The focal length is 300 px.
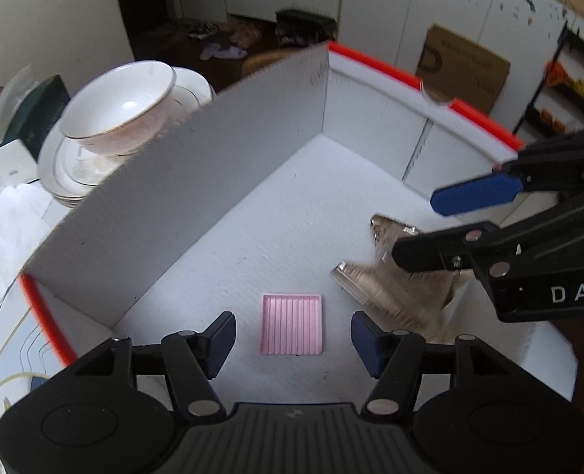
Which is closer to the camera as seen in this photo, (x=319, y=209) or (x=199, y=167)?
(x=199, y=167)

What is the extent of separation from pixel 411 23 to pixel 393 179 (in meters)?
1.570

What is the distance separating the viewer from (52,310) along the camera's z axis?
0.114 m

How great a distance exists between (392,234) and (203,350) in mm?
154

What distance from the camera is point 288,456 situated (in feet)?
0.148

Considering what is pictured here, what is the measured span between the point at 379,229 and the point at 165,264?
6.55 inches

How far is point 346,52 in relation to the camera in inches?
8.70

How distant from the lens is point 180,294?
22.2 cm

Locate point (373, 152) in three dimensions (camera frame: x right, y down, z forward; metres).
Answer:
(0.080, -0.083, 0.285)

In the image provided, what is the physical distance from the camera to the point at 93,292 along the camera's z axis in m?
0.170

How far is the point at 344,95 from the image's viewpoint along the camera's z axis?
259mm

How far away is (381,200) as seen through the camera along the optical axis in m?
0.272

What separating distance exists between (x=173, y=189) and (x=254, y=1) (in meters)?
2.287

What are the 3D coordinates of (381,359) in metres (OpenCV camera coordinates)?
(0.031, 0.042, 0.097)

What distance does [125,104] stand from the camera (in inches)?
9.93

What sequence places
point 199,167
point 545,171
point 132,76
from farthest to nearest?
point 132,76 > point 199,167 > point 545,171

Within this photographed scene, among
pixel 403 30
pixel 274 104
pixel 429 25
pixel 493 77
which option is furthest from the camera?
pixel 403 30

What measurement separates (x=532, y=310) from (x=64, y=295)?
0.228m

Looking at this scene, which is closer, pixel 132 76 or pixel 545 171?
pixel 545 171

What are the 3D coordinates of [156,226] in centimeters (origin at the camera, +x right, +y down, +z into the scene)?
(-9.3, -0.8, 19.6)

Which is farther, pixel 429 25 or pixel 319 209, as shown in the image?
pixel 429 25

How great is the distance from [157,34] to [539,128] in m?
2.987

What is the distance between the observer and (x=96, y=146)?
0.213 metres
